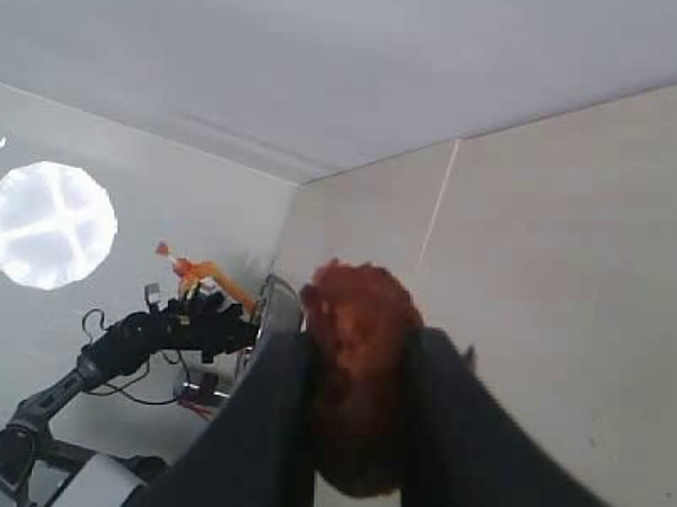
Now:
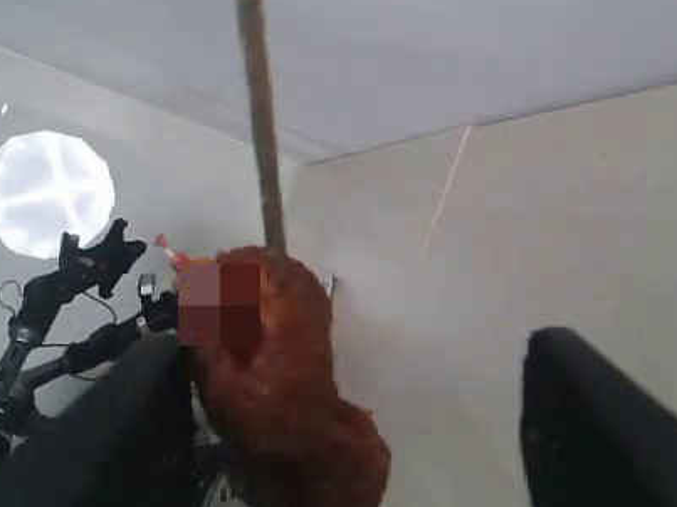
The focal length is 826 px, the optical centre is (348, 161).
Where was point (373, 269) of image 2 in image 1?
hidden
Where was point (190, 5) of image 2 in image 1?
[180, 35]
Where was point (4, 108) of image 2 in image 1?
[2, 141]
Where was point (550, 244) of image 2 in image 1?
[538, 251]
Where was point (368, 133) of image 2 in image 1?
[362, 150]
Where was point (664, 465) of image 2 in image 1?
on the gripper
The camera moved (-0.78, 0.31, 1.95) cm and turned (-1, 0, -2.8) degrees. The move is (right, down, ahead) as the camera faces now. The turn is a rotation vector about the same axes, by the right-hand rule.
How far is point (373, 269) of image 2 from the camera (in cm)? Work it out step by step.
In image 1: hidden, so can't triangulate
Estimated depth ≈ 106.0 cm
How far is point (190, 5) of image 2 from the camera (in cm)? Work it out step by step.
In image 1: (180, 35)
Lens distortion: small
Corrected for the turn = (180, 35) rotated by (1, 0, 2.8) degrees = (186, 12)
Disparity in y = 12 - 5 = 7 px, too small to triangulate
Estimated depth ≈ 87.5 cm
